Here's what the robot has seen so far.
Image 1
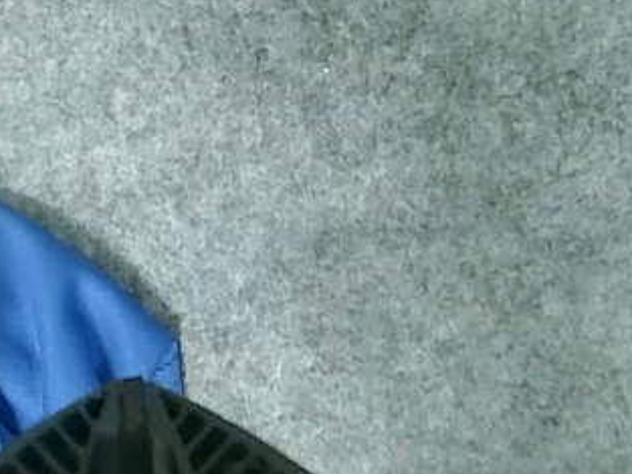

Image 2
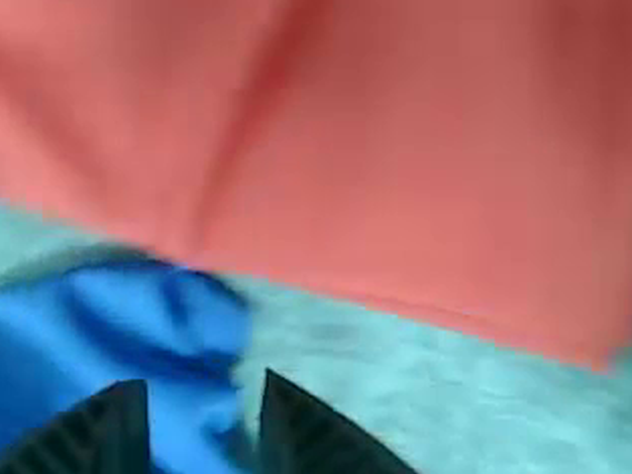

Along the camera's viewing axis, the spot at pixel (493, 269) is 19.8 centimeters out.
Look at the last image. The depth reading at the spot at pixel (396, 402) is 21.1 centimeters.
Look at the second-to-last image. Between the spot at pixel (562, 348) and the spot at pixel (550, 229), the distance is 3.3 centimeters.
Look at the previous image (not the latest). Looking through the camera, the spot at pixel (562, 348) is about 25.6 centimeters away.
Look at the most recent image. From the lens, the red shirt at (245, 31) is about 19.4 centimeters away.
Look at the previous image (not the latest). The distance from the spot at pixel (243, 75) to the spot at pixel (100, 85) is 3.8 centimeters.
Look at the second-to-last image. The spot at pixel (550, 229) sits 25.1 centimeters from the camera.
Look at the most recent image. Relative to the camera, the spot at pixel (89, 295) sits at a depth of 21.1 centimeters.
